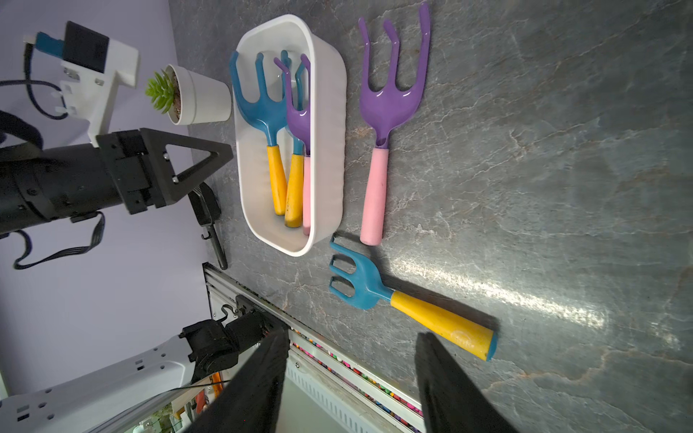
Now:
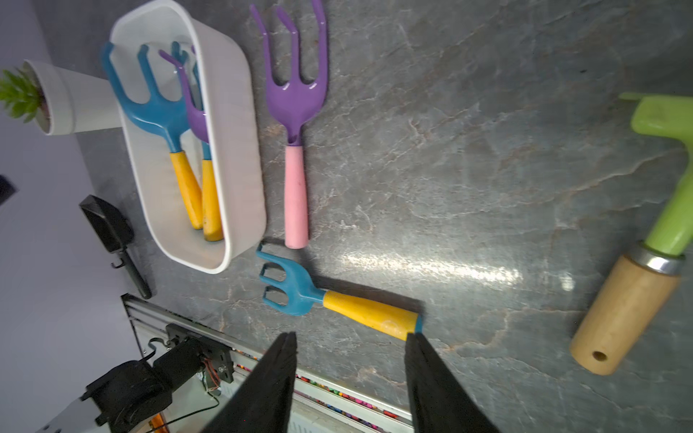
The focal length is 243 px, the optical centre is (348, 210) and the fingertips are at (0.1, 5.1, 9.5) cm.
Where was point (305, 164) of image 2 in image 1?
[389, 167]
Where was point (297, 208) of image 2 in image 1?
[376, 207]
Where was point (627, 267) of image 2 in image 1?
out of view
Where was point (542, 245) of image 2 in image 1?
[666, 283]
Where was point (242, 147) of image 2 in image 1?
[333, 146]
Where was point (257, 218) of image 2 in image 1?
[335, 212]
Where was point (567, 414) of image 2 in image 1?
out of view
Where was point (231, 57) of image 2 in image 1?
[334, 64]
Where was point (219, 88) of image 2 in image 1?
[323, 92]
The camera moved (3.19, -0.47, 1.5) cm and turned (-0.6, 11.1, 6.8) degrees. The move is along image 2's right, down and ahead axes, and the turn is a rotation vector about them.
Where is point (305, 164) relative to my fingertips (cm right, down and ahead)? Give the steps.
Match in image 1: (389, 167)
Lens distortion: small
With the camera's turn undone = (389, 167) rotated by (0.6, -11.1, -6.8) degrees = (336, 163)
Shift in x = 336 - 305 = 31 px
Pixels from centre = 336 - 348 = -12 px
Depth = (focal length × move right - pixels from centre × move ahead) / shift = (243 × 3.19 - (-12) × 1.5) / 31 = (775.17 - (-18)) / 31 = 793.17 / 31 = 25.6 cm
Right of the camera ≈ -4.5 cm
Down from the camera ≈ -4.5 cm
From the fingertips = (right, down, depth) - fingertips = (-4.5, -4.5, 25.6) - (0.1, 5.1, 9.5) = (-4.6, -9.6, 16.1) cm
If I closed now, would that point be between the fingertips? no
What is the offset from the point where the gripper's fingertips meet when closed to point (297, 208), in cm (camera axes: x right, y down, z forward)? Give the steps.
Match in image 1: (376, 207)
Lens distortion: small
With the camera's turn undone = (376, 207) rotated by (0.6, -11.1, -6.8) degrees = (328, 204)
Shift in x = 328 - 297 = 31 px
Pixels from centre = 328 - 348 = -20 px
Depth = (focal length × move right - pixels from centre × move ahead) / shift = (243 × 3.19 - (-20) × 1.5) / 31 = (775.17 - (-30)) / 31 = 805.17 / 31 = 26.0 cm
Right of the camera = (x - centre x) × depth / focal length = (297 - 348) × 26.0 / 243 = -5.5 cm
Down from the camera = (y - centre y) × depth / focal length = (208 - 210) × 26.0 / 243 = -0.2 cm
From the fingertips = (right, down, depth) - fingertips = (-5.5, -0.2, 26.0) - (0.1, 5.1, 9.5) = (-5.6, -5.3, 16.5) cm
If I closed now, would that point be between the fingertips? no
